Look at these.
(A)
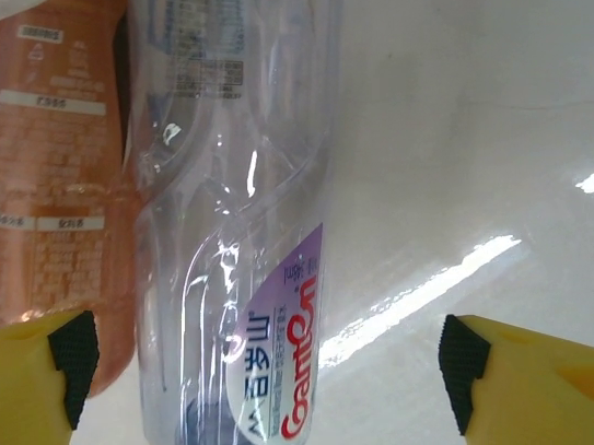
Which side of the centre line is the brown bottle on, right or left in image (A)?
left
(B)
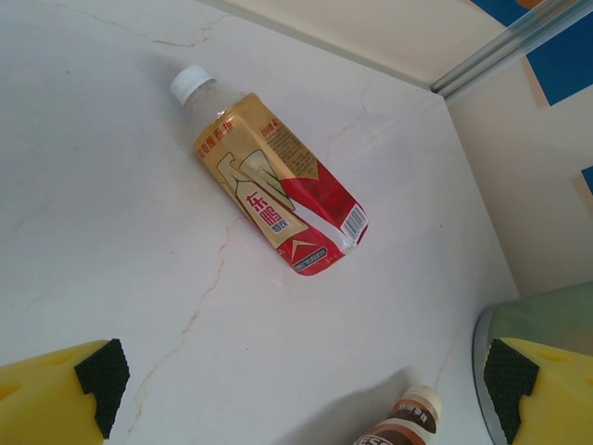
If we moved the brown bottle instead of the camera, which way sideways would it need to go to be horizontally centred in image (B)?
left
